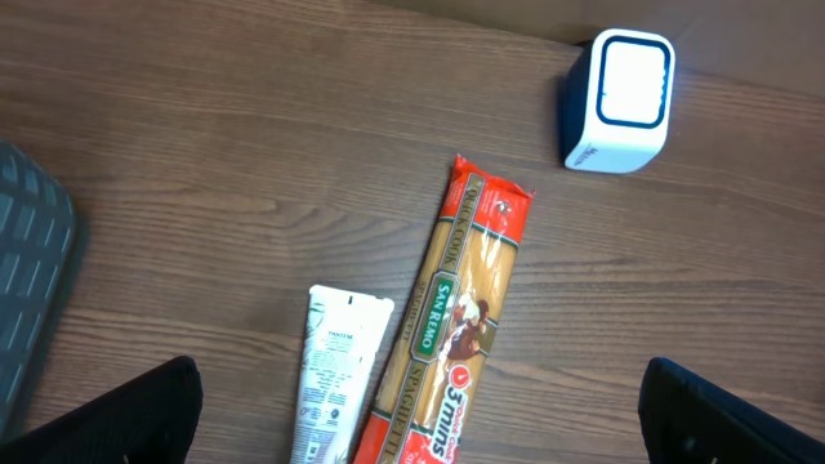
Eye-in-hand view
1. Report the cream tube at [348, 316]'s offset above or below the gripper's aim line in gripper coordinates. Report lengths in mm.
The gripper should go 156 mm down.
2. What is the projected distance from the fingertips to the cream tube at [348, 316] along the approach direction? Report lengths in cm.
The cream tube at [348, 316] is 22.8 cm ahead.
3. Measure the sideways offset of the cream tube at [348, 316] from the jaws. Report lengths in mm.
58 mm to the left, more or less.
